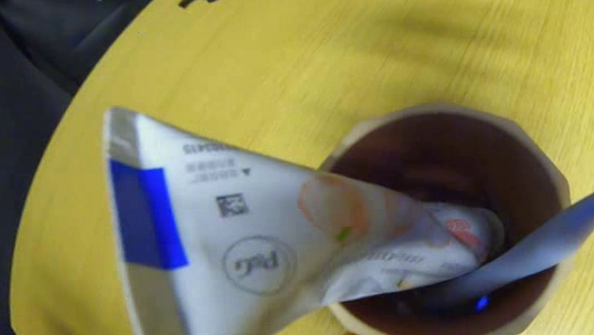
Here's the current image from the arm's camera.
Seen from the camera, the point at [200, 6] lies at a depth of 36.4cm.
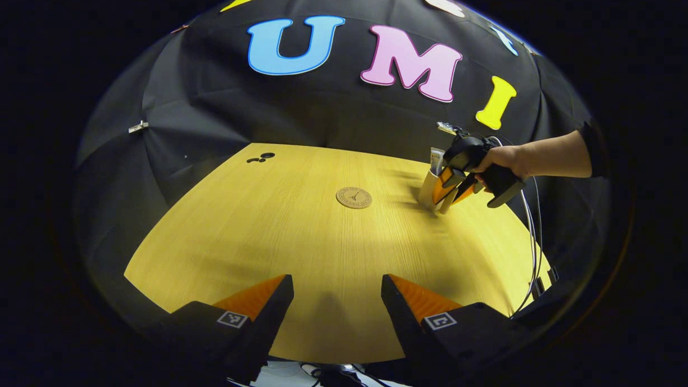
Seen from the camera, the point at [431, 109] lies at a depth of 55.1cm.
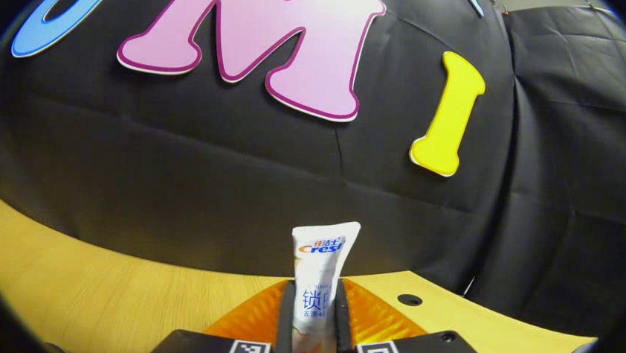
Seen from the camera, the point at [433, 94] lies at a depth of 40.9cm.
